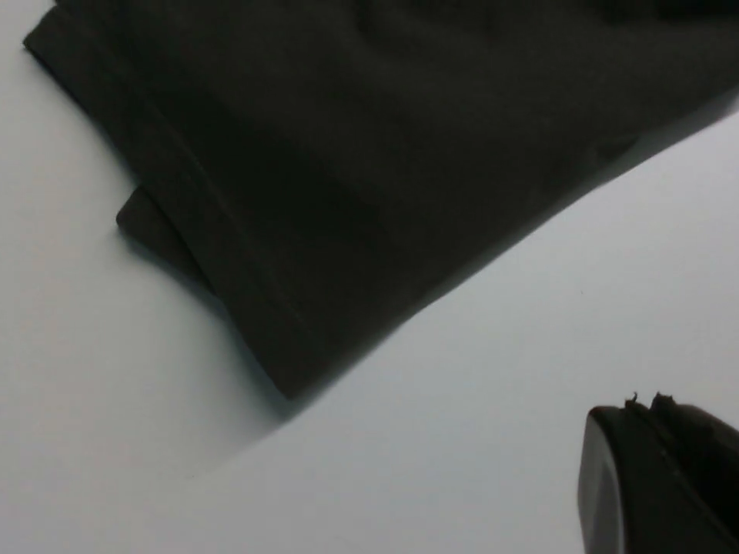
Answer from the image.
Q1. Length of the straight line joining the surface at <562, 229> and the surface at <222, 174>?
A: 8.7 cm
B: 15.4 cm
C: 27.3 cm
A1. B

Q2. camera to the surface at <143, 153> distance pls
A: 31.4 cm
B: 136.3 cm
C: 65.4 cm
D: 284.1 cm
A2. A

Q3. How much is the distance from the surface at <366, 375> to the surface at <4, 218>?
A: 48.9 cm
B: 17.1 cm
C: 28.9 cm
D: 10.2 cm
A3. B

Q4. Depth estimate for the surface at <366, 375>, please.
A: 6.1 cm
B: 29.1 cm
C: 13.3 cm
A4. B

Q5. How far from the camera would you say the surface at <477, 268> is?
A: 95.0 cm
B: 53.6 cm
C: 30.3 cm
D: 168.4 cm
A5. C

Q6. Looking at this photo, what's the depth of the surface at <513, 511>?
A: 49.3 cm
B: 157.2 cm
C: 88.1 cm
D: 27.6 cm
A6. D

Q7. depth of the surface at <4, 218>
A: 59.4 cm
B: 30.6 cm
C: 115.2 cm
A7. B

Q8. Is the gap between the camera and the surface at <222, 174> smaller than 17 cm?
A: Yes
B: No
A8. B

